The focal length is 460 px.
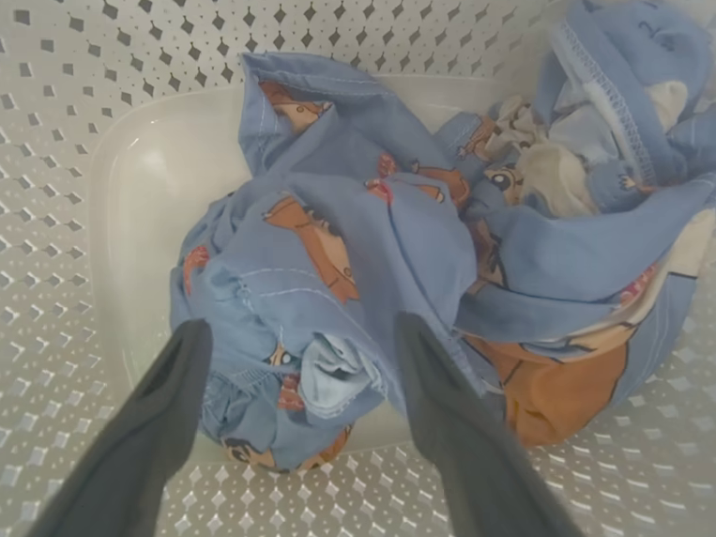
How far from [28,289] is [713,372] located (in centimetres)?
25.3

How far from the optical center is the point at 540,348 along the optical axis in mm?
174

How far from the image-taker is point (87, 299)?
195mm

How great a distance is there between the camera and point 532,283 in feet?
0.526

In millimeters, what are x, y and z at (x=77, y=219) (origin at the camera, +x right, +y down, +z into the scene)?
(-123, -21, 192)

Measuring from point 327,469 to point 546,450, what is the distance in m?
0.096

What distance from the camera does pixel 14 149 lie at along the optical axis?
0.489 feet

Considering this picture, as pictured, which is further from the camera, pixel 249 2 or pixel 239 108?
pixel 239 108

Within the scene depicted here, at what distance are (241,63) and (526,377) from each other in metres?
0.164

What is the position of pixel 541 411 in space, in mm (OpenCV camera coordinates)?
(71, 55, 188)

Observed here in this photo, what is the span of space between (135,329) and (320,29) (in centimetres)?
15.5

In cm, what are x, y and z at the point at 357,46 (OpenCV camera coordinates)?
(0.0, -8.9, 18.4)

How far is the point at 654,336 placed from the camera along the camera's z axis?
0.605 ft

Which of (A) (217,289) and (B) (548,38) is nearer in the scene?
(A) (217,289)

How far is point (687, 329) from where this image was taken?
0.613ft

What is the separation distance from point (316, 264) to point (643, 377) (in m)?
0.144

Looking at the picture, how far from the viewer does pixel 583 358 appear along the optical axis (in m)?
0.175

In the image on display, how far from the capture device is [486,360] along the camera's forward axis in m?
0.189

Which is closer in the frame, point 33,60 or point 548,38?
point 33,60

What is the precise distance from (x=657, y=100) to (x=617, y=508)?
144 millimetres

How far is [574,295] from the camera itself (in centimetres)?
16.1
